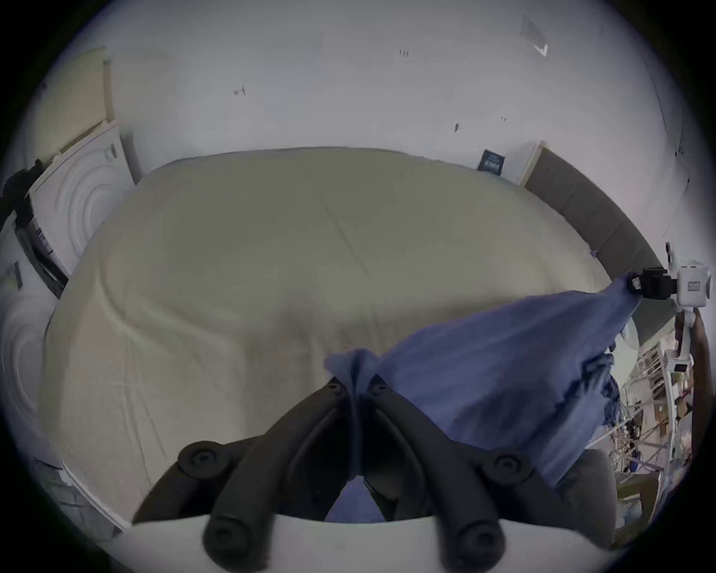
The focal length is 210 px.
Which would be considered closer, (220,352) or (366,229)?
(220,352)

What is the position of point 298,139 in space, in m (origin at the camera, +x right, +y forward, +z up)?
(-0.258, 0.741, 0.633)

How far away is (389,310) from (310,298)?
111 mm

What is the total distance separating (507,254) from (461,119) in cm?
79.7

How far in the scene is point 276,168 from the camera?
0.554 m

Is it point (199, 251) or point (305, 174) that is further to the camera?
point (305, 174)

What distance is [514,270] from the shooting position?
40.0 centimetres

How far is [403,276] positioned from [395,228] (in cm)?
12.6

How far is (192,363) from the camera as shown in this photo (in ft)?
0.666

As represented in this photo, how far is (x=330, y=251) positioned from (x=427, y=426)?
30.8 cm

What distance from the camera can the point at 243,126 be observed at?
635 millimetres

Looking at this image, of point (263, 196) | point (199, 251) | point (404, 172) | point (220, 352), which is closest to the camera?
point (220, 352)

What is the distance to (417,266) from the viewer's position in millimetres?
351

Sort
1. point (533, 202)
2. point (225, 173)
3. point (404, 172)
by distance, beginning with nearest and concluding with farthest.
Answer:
point (225, 173) < point (404, 172) < point (533, 202)

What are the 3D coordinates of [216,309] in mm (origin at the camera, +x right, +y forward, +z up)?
(-198, 252, -31)

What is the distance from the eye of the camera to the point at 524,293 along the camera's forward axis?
359mm

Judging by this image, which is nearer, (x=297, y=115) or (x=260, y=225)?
(x=260, y=225)

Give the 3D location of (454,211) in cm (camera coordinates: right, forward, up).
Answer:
(25.6, 50.6, 20.2)

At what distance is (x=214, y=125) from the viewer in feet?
1.927

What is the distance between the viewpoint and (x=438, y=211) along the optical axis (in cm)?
48.8

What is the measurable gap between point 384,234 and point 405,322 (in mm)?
184

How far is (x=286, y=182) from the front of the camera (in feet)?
1.606

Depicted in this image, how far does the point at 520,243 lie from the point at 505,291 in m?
0.258
